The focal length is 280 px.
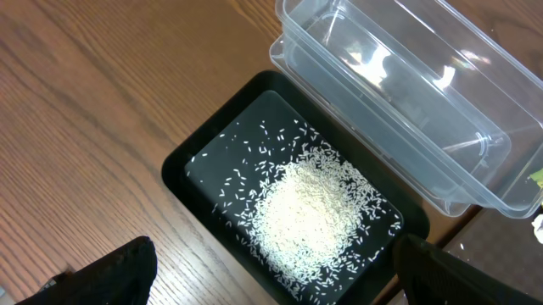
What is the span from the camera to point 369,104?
27.5cm

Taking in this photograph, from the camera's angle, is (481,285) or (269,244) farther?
(269,244)

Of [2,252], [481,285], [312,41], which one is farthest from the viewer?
[2,252]

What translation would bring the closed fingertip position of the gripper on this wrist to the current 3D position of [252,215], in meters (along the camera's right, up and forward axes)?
(-0.025, -0.042, 0.240)

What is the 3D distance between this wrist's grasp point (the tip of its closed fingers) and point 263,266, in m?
0.25

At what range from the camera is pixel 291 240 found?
0.33m

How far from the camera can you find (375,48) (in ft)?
1.22

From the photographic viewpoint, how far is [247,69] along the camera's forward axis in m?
0.37

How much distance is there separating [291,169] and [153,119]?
0.612 feet

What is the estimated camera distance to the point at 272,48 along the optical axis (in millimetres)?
370

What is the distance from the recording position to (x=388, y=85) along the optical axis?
367 mm

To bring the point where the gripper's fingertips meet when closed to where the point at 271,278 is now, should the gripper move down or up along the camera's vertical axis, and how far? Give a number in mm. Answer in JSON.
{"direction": "down", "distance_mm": 115}

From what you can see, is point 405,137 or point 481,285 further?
point 405,137

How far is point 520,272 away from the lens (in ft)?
1.11

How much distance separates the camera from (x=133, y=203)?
1.091ft

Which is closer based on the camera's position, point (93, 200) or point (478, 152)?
point (93, 200)

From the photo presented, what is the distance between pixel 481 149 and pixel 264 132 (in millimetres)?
286

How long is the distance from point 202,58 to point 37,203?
26.9cm

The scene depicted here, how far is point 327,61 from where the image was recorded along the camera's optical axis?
0.866ft

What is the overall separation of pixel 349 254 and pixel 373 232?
0.04 meters

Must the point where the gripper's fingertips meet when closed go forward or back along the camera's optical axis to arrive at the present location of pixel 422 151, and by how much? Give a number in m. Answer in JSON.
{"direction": "forward", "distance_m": 0.179}

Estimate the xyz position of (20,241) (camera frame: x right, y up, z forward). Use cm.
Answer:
(-29.8, -10.4, 32.2)

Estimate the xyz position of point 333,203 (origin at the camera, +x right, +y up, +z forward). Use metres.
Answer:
(0.073, -0.063, 0.342)

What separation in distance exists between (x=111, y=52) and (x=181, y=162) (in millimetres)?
180

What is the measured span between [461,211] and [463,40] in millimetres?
203

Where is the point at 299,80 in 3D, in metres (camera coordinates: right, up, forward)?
(0.033, 0.095, 0.358)

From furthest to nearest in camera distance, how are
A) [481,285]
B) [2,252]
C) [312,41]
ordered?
[2,252], [312,41], [481,285]
